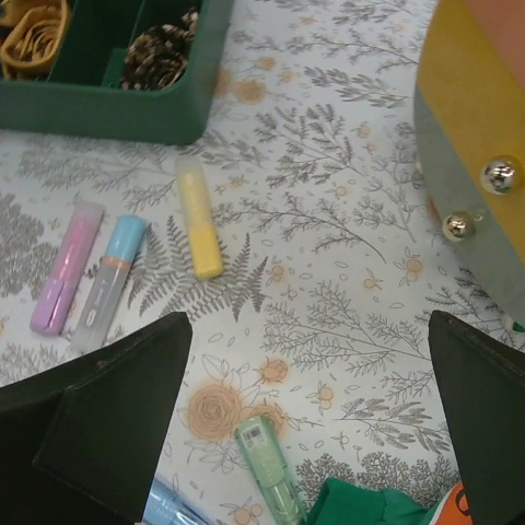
width of the pink highlighter at (x=50, y=314) in scene	0.9 inches
the small green case at (x=79, y=101) camera distance	13.5 inches
real length of the pink highlighter at (x=50, y=314)	4.6 inches
depth at the pink highlighter at (x=50, y=314)	13.4 inches
3D dist the green highlighter at (x=257, y=438) to the pink highlighter at (x=50, y=314)	7.5 inches
